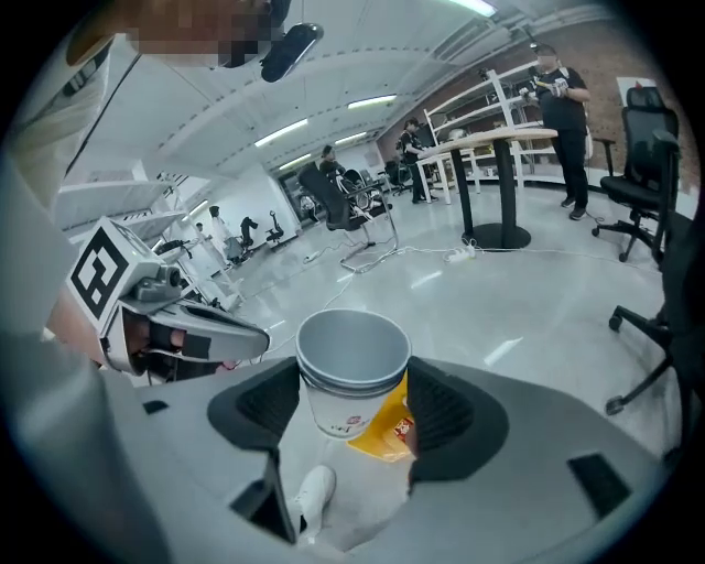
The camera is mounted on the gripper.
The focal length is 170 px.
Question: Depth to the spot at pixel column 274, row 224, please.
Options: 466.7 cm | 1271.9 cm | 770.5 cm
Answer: 466.7 cm

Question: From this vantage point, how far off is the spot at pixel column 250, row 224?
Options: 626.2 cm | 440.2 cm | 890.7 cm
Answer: 440.2 cm

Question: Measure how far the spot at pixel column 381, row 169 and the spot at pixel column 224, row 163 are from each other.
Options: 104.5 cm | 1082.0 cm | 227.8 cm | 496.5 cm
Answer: 496.5 cm

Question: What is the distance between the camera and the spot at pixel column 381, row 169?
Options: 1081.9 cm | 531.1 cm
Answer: 531.1 cm

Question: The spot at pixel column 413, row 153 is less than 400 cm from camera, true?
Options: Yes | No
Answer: Yes

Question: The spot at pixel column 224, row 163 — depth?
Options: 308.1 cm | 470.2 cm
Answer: 308.1 cm

